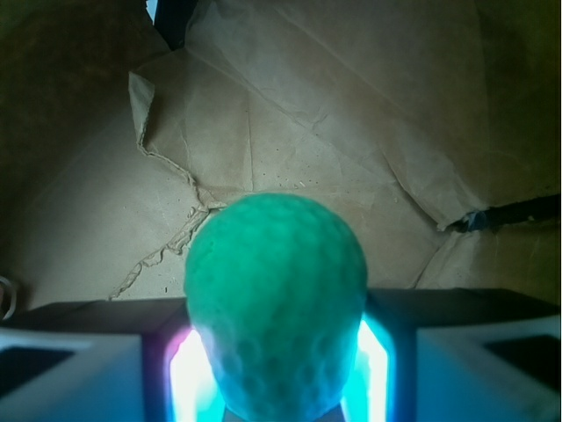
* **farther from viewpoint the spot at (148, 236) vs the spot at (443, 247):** spot at (148, 236)
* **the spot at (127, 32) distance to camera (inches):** 5.3
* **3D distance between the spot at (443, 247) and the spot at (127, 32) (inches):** 6.7
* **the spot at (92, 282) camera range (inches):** 5.0
